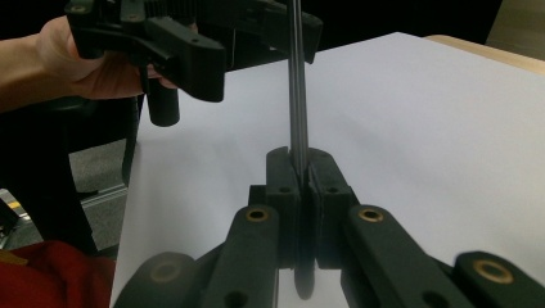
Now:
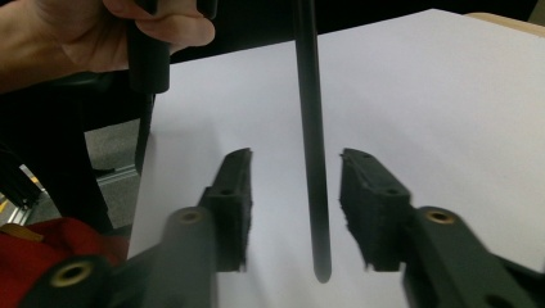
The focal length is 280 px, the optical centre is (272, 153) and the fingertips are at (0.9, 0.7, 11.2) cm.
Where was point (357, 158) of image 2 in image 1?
[314, 157]
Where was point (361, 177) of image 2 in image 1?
[311, 176]
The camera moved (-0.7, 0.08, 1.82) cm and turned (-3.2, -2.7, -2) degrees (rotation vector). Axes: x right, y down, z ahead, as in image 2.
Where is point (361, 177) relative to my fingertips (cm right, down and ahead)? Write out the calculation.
In image 1: (311, 176)
Lens distortion: small
Corrected for the turn = (311, 176) rotated by (3.2, 2.7, 2) degrees = (324, 162)
Shift in x = 324 - 361 = -37 px
Pixels from centre = 324 - 272 = 52 px
Depth = (focal length * move right - pixels from centre * move ahead) / shift = (280 * (-0.7) - 52 * 1.82) / (-37) = (-196 - 94.64) / (-37) = -290.64 / (-37) = 7.9 cm
Right of the camera = (x - centre x) * depth / focal length = (361 - 272) * 7.9 / 280 = 2.5 cm
Down from the camera = (y - centre y) * depth / focal length = (177 - 153) * 7.9 / 280 = 0.7 cm
From the fingertips = (right, down, depth) - fingertips = (2.5, 0.7, 7.9) - (0.9, 0.7, 11.2) = (1.6, 0.0, -3.3) cm
Would closing now pinch that exact spot? maybe
